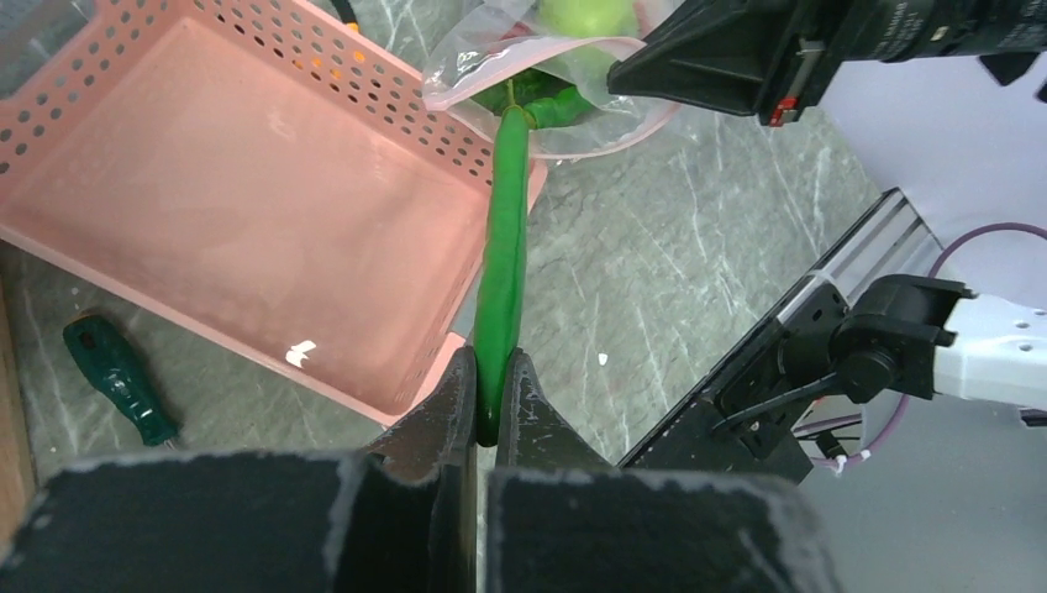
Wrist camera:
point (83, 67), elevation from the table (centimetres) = 4
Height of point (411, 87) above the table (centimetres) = 7
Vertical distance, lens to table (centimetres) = 39
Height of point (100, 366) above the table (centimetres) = 2
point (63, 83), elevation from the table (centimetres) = 4
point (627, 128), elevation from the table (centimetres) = 15
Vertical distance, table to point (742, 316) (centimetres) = 0
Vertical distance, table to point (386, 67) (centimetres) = 8
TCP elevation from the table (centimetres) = 25
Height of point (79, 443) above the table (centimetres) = 0
